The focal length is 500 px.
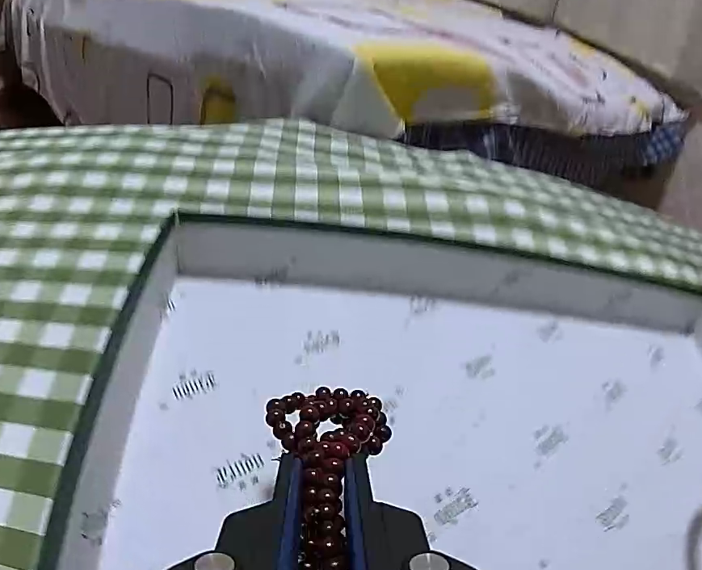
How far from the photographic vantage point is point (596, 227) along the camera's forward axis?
0.351 m

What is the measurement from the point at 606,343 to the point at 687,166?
60.76 inches

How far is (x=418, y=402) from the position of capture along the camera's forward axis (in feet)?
0.639

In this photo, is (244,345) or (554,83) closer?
(244,345)

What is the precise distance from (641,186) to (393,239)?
5.405 feet

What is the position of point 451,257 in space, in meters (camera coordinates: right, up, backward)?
(0.049, 0.014, -0.240)

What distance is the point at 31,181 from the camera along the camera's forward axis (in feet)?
0.937

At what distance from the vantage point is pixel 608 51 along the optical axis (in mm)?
1365

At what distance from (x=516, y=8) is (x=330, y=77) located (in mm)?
1461

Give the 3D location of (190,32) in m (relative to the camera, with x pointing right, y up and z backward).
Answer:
(-0.215, 0.358, -0.605)

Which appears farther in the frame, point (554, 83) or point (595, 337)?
point (554, 83)

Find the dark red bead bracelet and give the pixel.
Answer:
(326, 473)

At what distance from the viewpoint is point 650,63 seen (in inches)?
49.21

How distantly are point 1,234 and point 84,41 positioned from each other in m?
0.906

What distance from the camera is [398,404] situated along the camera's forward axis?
192mm

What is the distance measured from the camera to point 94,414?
0.132 m

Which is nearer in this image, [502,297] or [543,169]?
[502,297]

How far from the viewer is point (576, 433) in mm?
196

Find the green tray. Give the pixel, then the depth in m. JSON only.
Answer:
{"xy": [98, 392], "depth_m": 0.137}
